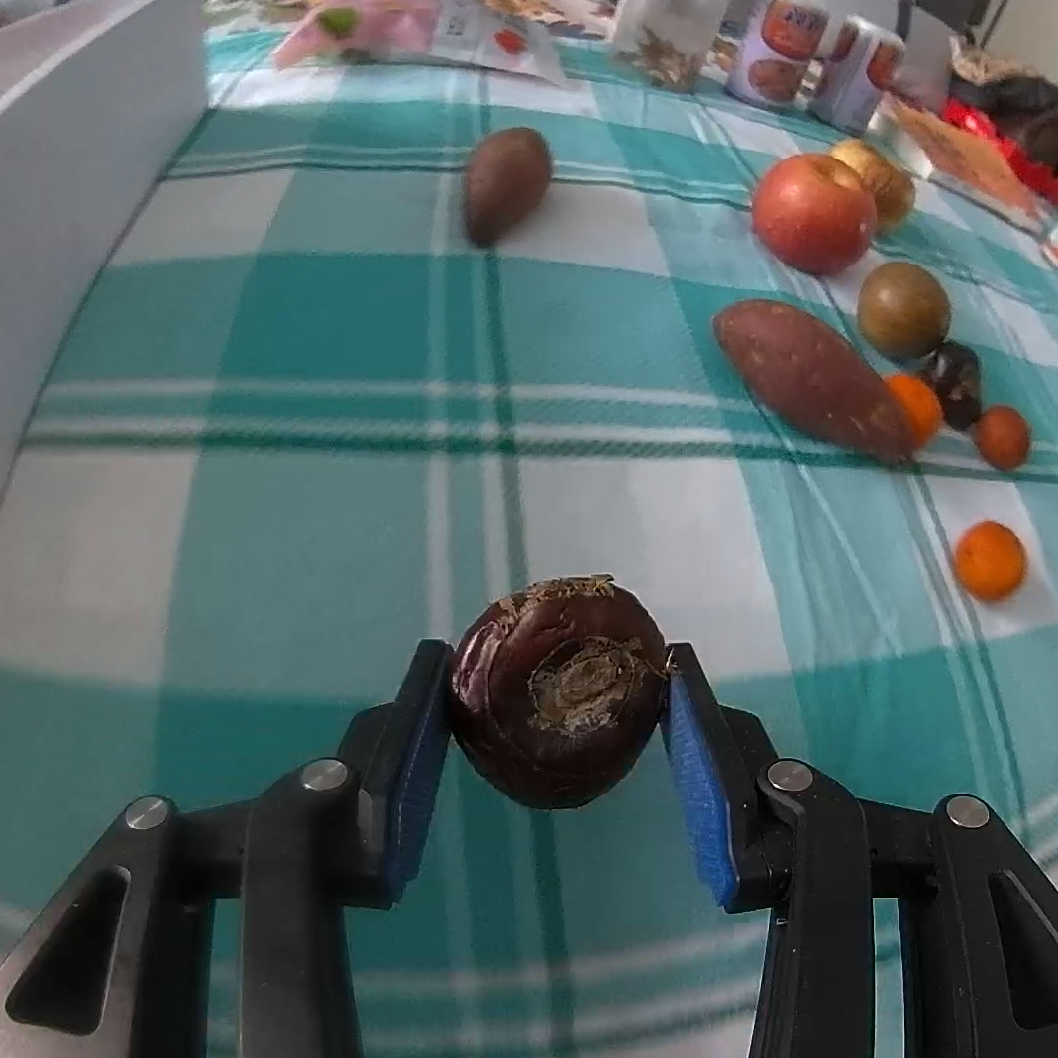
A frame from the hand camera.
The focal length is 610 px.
**After turning this image 90 degrees to the right, is the red apple in the bottom or top half?**
Bottom

**If a tool sweeps the dark fruit at [557, 679] leftward in the camera image, does the dark fruit at [557, 679] get closer to the red apple?**
No

**For the red apple and the dark fruit at [557, 679] to be equally far from the camera by moving only the red apple, should the red apple go away from the camera or toward the camera?**
Toward the camera

